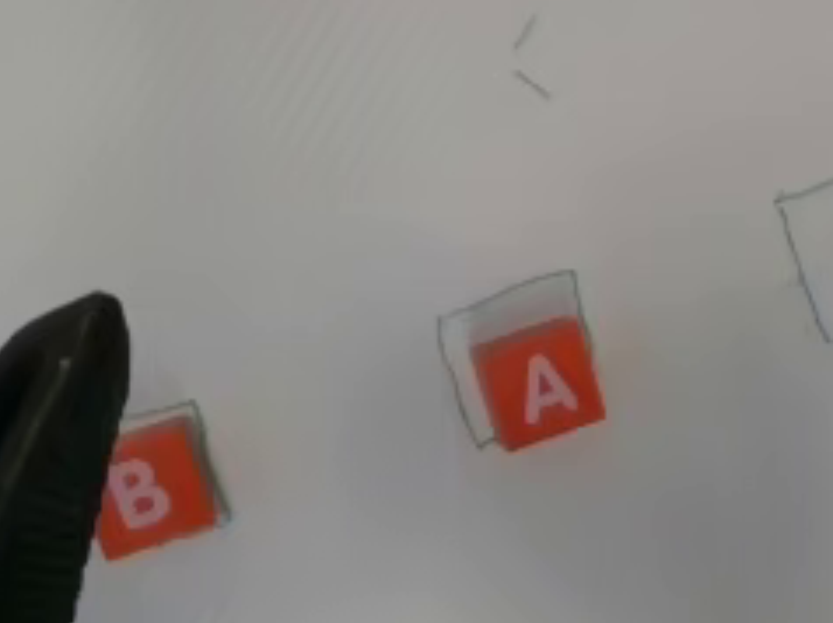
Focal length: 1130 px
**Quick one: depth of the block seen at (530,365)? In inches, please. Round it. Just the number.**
12

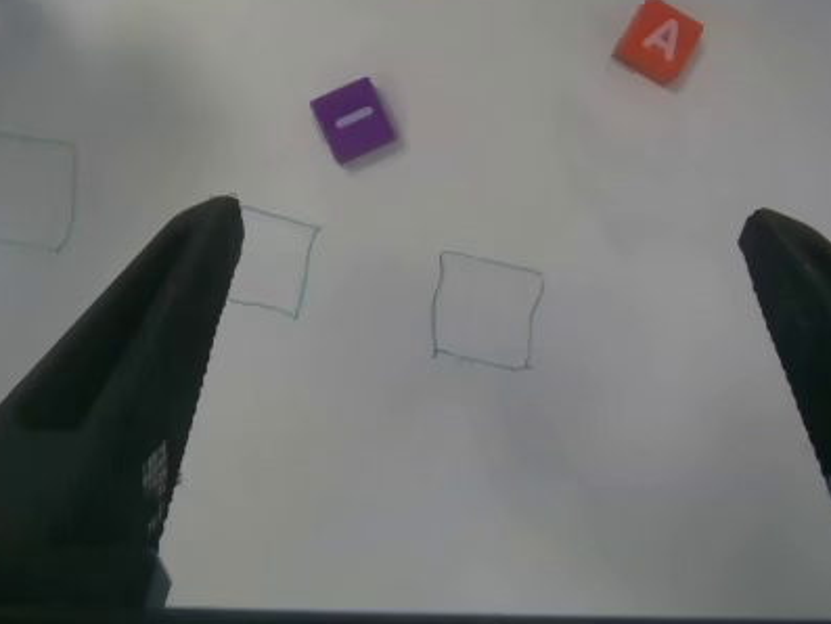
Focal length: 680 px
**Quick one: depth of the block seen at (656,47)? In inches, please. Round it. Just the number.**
12

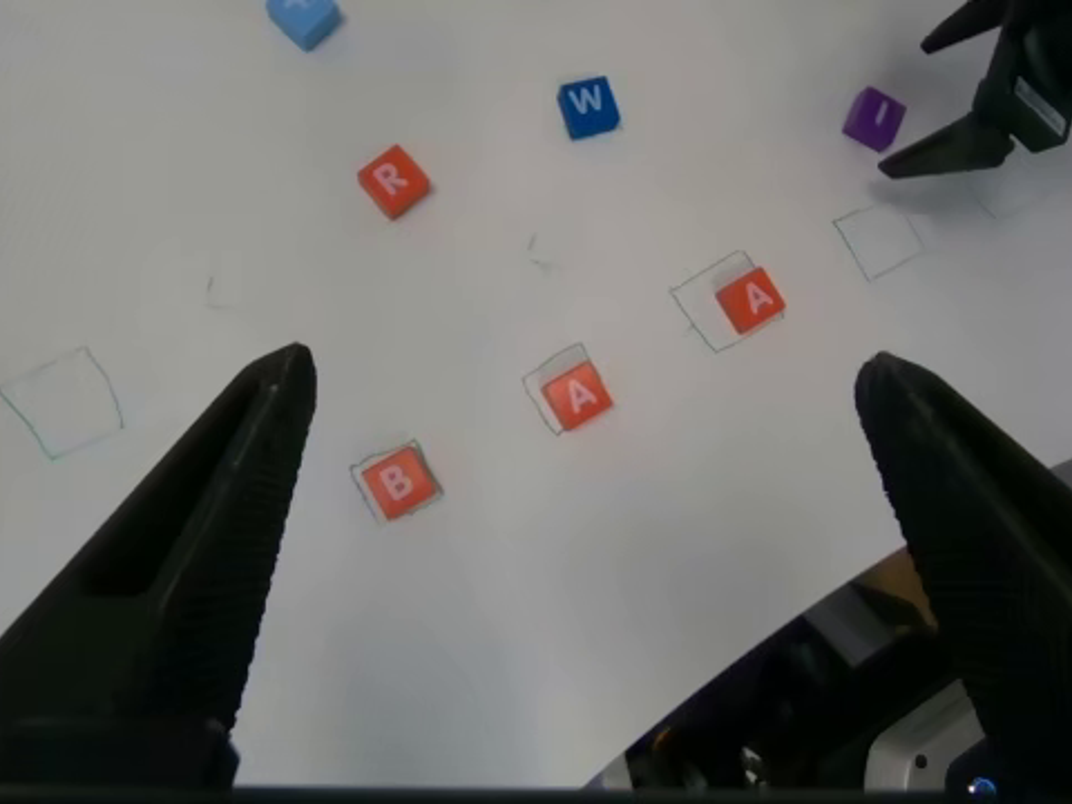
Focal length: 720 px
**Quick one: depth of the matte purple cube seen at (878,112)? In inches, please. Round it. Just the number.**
18

